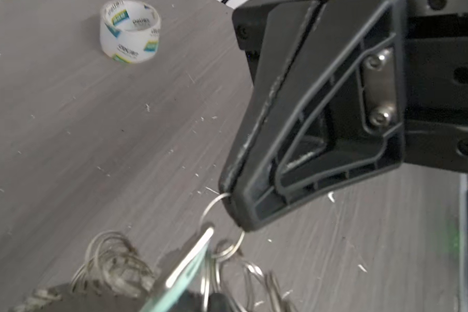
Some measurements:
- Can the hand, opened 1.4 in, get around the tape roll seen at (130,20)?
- no
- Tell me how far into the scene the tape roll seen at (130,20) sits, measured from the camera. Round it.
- 52 cm
